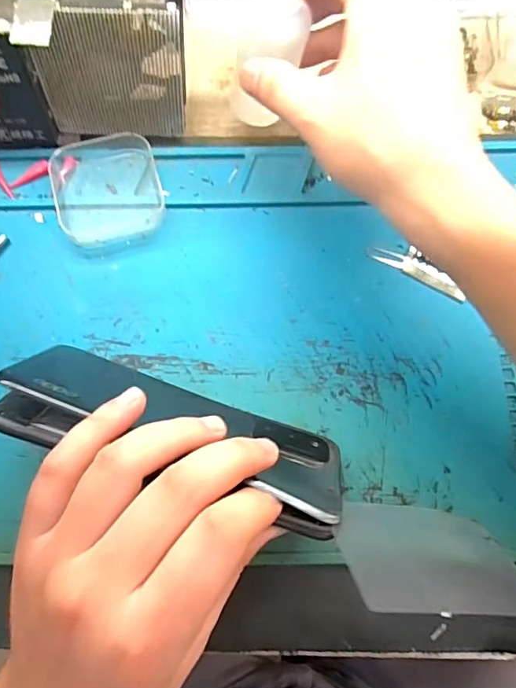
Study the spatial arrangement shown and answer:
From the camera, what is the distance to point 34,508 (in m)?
0.174

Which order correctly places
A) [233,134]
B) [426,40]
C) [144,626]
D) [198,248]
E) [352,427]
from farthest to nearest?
[233,134]
[198,248]
[352,427]
[426,40]
[144,626]

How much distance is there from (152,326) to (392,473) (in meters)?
0.156

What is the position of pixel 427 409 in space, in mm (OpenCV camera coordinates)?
(92, 37, 285)

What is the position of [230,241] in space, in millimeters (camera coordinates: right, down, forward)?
(-18, -62, 309)

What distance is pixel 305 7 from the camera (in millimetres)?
265

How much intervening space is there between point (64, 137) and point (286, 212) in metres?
0.148

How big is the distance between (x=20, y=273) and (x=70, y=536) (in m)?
0.183

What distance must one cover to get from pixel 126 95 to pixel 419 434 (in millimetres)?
257

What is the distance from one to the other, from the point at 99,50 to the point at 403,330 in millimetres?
224

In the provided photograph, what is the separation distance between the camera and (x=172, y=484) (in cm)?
17.1

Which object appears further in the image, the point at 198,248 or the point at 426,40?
the point at 198,248

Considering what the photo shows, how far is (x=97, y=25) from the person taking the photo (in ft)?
0.826

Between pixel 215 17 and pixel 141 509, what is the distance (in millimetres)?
339

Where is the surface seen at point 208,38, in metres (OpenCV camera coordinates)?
(-0.036, -0.207, 0.354)

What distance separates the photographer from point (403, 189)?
0.220 meters

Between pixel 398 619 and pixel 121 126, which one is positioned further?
pixel 121 126

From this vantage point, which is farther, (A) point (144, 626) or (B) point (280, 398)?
(B) point (280, 398)

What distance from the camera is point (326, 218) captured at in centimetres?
31.6

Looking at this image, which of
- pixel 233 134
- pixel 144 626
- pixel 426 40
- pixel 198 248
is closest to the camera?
pixel 144 626

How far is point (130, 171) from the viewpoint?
12.38 inches

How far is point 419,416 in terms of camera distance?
284 millimetres

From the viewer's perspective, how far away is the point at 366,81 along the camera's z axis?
22.2 cm
